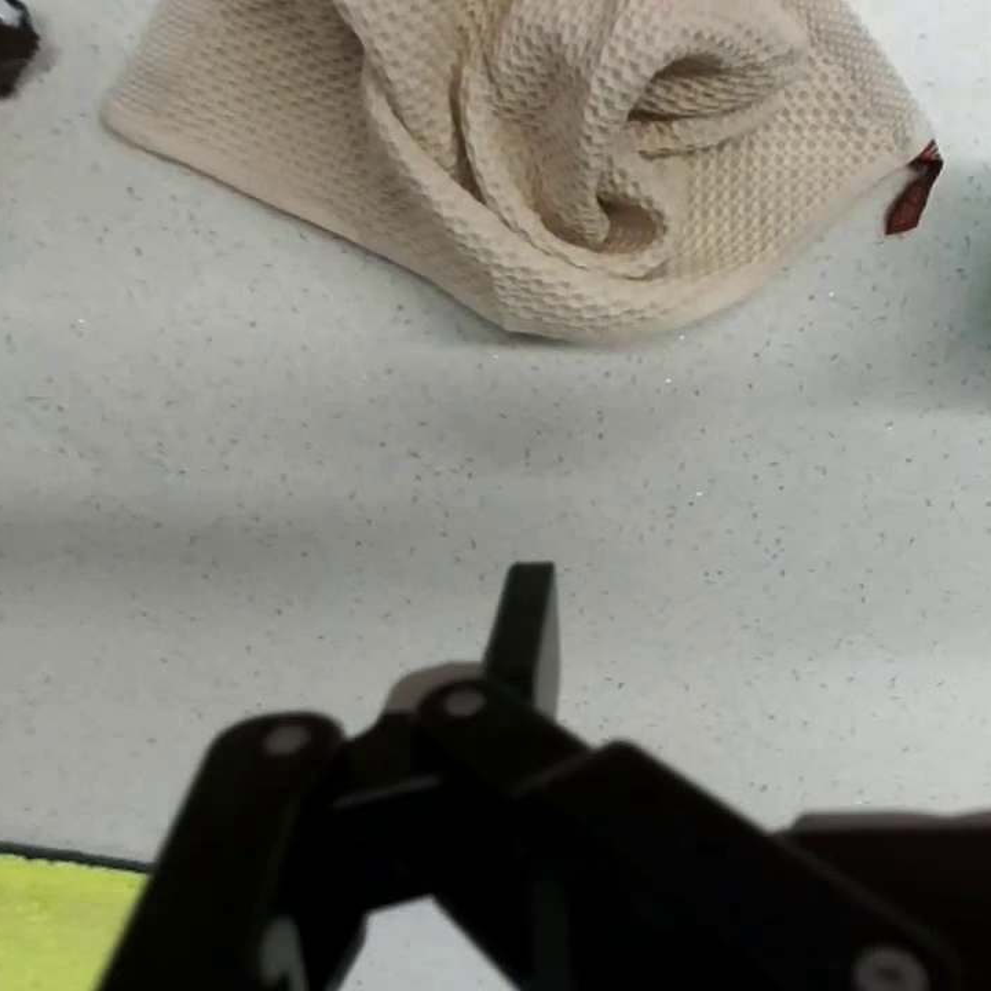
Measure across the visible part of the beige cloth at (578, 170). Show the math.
True size ≈ 25.0 cm
Opposite edges: (203, 170), (891, 170)
Apparent size = 891 - 203 = 688 px
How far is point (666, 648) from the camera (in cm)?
45.2
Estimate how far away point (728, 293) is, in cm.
37.9
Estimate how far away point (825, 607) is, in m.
0.452
